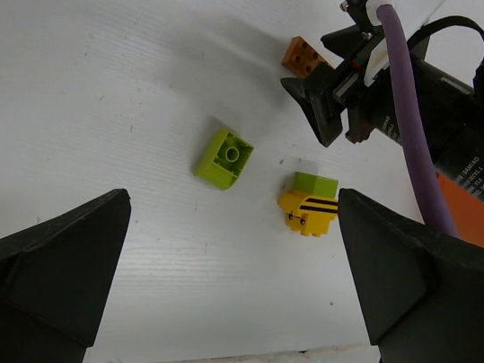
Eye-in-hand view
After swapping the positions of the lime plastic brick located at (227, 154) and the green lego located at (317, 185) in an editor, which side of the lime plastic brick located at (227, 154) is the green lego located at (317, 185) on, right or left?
left
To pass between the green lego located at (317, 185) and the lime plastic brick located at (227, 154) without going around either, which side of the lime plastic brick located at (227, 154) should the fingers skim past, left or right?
right
